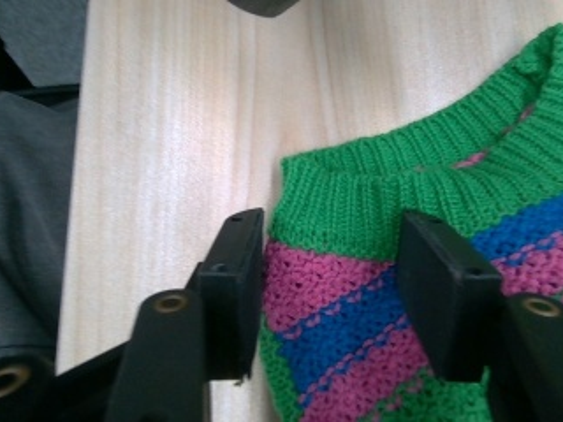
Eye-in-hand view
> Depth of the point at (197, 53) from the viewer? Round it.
13 cm
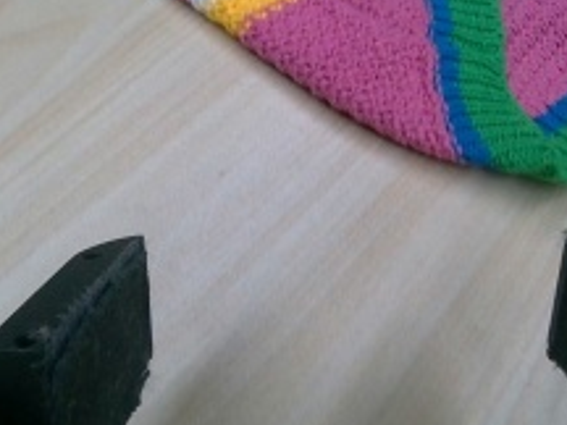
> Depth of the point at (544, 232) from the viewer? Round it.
14 cm
